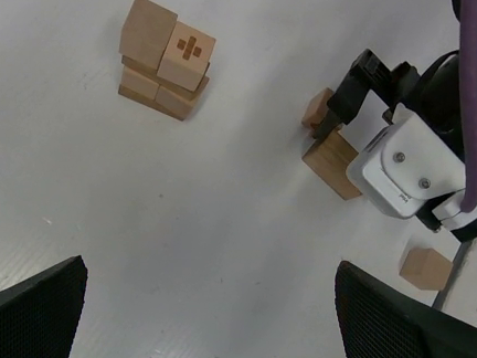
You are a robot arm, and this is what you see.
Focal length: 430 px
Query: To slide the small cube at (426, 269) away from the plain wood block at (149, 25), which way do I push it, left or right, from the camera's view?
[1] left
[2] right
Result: [2]
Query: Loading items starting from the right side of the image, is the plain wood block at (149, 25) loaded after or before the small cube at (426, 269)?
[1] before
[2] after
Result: [2]
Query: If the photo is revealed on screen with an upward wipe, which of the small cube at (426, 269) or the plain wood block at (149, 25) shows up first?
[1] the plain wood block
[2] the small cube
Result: [2]
